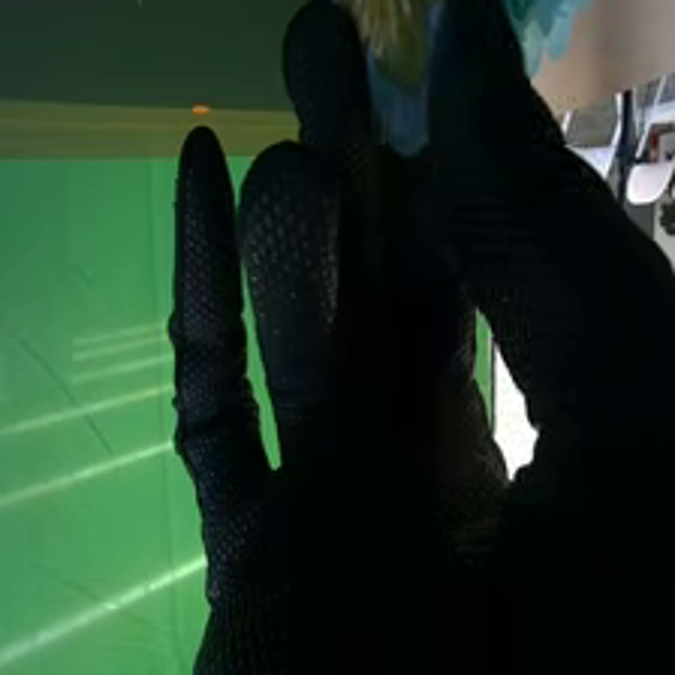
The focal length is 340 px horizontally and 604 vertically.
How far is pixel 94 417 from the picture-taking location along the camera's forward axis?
0.656 m

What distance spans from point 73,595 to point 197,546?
0.228 meters

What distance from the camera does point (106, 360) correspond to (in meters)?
0.657

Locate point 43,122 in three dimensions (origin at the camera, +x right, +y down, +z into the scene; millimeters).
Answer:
(-204, -82, 232)

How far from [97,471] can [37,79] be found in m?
0.602

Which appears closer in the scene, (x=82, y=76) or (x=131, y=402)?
(x=82, y=76)

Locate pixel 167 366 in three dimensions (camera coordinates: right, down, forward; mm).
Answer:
(-358, 37, 700)

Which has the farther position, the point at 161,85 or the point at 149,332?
the point at 149,332

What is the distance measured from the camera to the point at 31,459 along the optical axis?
62.3 cm

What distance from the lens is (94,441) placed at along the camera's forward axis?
659 mm

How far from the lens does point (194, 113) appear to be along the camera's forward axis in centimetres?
25.1

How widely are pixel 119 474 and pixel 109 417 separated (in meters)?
0.069

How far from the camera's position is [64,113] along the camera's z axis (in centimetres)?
22.4

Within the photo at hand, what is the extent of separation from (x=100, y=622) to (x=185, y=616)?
159mm

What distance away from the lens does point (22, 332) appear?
0.601 meters

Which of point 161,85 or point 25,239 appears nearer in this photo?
point 161,85

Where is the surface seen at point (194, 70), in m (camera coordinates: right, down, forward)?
(-0.102, -0.103, 0.235)

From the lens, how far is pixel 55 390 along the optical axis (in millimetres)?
628

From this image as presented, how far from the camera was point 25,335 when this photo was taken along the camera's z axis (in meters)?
0.604

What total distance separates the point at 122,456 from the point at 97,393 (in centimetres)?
8.4

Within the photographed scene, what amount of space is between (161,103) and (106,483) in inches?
24.13
